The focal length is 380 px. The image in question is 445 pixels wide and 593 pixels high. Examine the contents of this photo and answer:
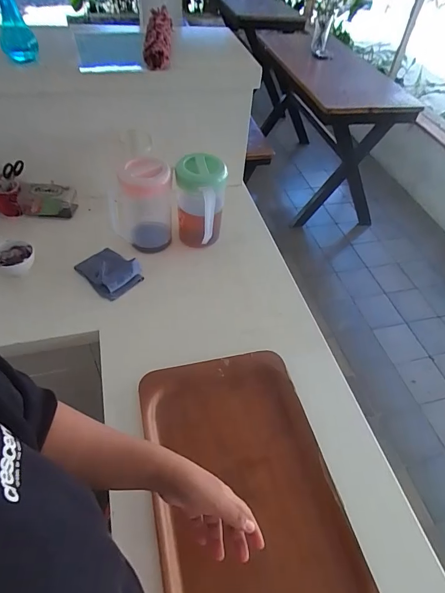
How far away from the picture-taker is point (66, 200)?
109.5 centimetres

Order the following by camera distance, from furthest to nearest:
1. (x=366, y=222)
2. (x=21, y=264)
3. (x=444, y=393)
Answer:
(x=366, y=222)
(x=444, y=393)
(x=21, y=264)

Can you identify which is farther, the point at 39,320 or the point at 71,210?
the point at 71,210

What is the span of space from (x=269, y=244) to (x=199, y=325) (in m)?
0.302

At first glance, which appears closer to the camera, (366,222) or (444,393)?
(444,393)

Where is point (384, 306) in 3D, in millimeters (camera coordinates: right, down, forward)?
(929, 57, 2152)

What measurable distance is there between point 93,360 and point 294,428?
19.73 inches

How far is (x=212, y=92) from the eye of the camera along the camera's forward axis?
1.010 metres

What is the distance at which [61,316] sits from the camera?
97.6cm

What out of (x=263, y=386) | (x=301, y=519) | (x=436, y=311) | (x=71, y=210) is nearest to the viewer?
(x=301, y=519)

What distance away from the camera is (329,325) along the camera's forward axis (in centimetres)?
199.9

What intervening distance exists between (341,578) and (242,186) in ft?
3.639

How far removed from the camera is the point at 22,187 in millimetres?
1058

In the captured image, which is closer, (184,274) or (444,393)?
(184,274)

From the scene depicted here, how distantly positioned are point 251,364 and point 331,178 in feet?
7.343

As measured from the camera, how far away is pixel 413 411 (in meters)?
1.660

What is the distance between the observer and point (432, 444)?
1.570 meters

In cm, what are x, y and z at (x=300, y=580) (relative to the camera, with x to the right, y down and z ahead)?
(11.9, 43.4, 57.7)

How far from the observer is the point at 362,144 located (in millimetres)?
2367

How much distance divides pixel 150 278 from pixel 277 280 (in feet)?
1.098

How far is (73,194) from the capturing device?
1090mm

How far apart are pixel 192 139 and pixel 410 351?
4.991ft

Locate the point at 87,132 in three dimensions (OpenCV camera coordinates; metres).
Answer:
(-0.395, -0.481, 1.105)
